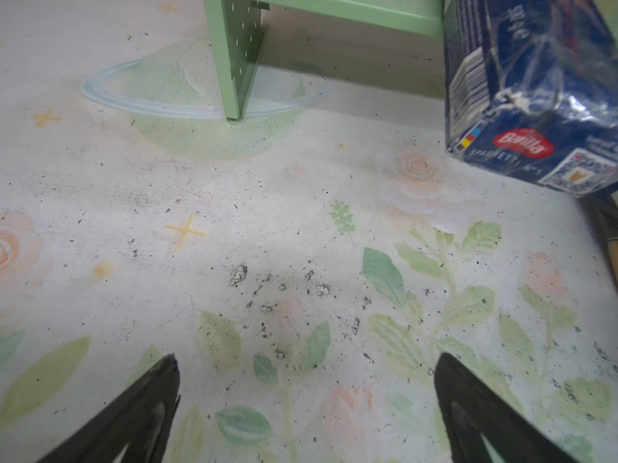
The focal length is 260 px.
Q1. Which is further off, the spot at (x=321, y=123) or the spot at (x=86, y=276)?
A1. The spot at (x=321, y=123).

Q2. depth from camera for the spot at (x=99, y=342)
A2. 7.1 inches.

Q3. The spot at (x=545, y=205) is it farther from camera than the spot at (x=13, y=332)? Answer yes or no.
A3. Yes.

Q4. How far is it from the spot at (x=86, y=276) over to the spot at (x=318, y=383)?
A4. 7.3 inches.

